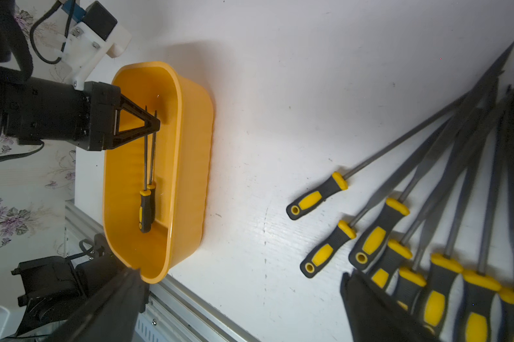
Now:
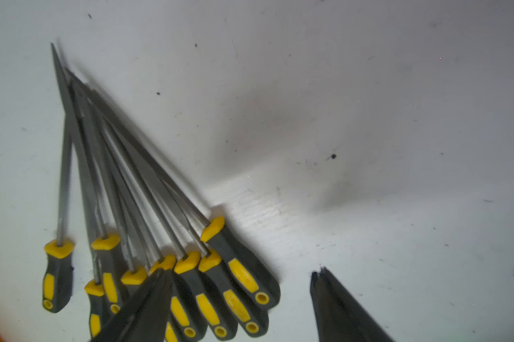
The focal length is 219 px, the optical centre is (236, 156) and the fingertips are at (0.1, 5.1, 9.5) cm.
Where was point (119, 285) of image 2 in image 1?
[385, 245]
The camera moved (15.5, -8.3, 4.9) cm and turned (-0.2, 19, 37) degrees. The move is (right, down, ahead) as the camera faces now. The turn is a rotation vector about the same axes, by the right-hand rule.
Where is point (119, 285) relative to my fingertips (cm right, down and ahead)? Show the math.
In image 1: (385, 245)
Lens distortion: small
Corrected for the turn = (385, 245) rotated by (0.2, -19, -37) degrees = (317, 160)
Parallax in x = 317 - 119 = 198 px
Pixels from centre = 317 - 236 = 81 px
Depth = (focal length * move right - pixels from centre * move ahead) / parallax = (219 * 15.5 - 81 * 4.9) / 198 = (3394.5 - 396.9) / 198 = 2997.6 / 198 = 15.1 cm
Right of the camera: about -8.1 cm
Down from the camera: about 8.3 cm
From the fingertips = (right, down, depth) - fingertips = (-8.1, 8.3, 15.1) - (0.1, 5.1, 9.5) = (-8.2, 3.2, 5.6) cm
Between the fingers? no
